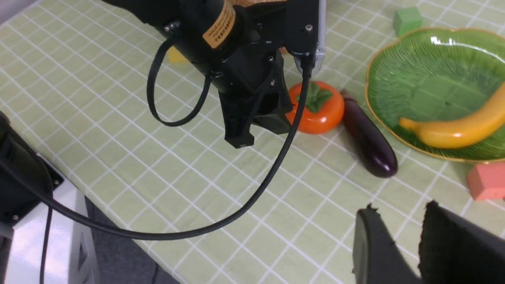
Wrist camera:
(1) Starting at the yellow banana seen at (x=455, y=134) and applying the offset to the persimmon twice, on which side of the persimmon do you land, right or left?
Solution: left
(2) From the camera's view, to catch the yellow banana before it topples sideways into the persimmon, put the support on its right or left side?
Solution: left
(3) When the eggplant is dragged toward the photo's centre, which side of it leads, right or left?
Solution: left
(4) For the eggplant to be deleted by the crop, which half of the frame should be trimmed off, right or left?
Solution: right
